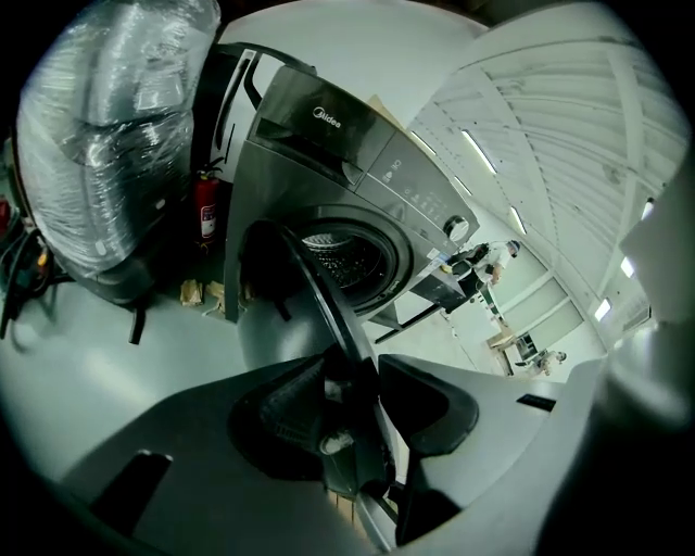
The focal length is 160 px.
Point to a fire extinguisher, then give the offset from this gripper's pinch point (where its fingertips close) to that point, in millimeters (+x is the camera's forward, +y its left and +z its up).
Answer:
(207,207), offset (460, 644, 366)

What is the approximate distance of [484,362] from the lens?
2.36m

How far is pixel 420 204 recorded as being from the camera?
0.998 feet

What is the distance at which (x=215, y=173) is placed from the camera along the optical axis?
531 mm

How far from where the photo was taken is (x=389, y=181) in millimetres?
263

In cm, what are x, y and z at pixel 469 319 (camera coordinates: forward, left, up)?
(239.8, -206.9, -73.3)

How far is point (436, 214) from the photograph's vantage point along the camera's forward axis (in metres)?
0.33

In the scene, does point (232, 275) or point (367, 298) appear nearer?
point (232, 275)

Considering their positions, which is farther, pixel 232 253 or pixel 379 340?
pixel 379 340

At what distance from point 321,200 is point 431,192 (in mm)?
216

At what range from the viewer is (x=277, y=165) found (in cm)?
22.1

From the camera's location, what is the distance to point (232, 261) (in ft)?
1.17

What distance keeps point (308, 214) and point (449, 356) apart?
2.40 m

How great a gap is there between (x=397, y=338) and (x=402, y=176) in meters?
1.59

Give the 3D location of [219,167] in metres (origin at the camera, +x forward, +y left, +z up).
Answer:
(0.534, 0.575, 0.488)

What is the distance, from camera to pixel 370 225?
0.33 m

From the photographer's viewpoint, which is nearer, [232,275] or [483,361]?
[232,275]

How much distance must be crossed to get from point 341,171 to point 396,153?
9.7 cm
